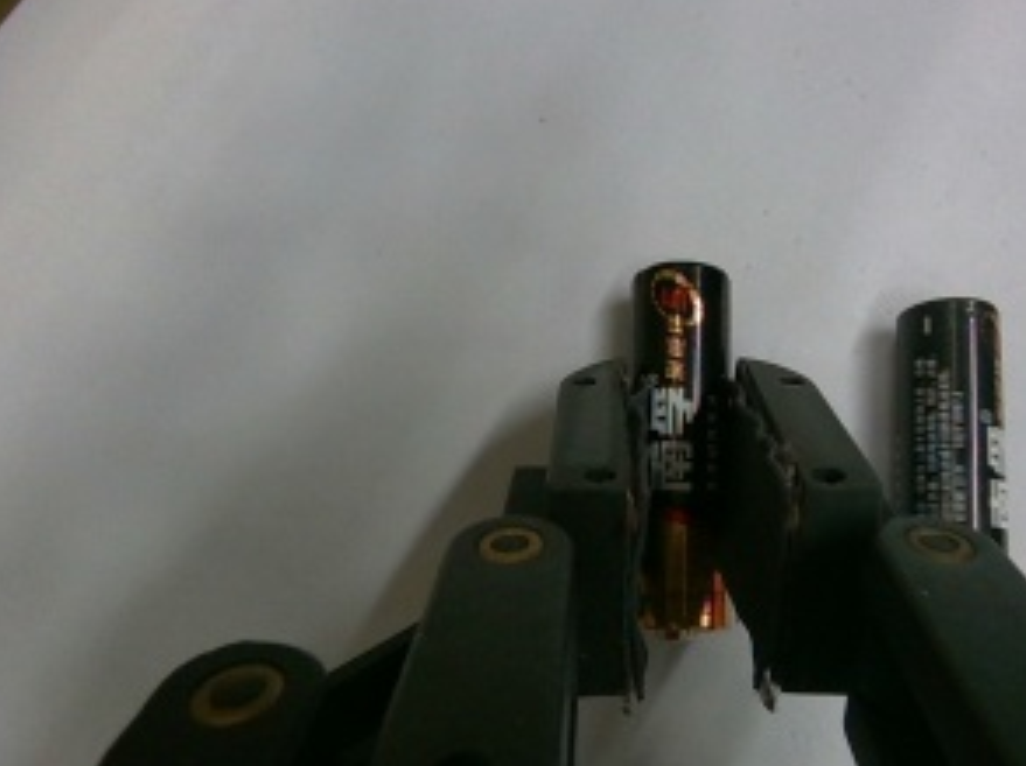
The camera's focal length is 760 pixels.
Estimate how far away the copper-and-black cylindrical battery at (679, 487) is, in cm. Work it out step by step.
True size ≈ 4.5 cm
Edges: (679, 264), (679, 634)
Apparent size = 634 - 264 = 370 px
Depth = focal length × true size / apparent size = 760 × 4.5 / 370 = 9.2 cm
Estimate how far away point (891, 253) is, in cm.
11.8
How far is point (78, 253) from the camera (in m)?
0.11
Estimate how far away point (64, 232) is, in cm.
10.9
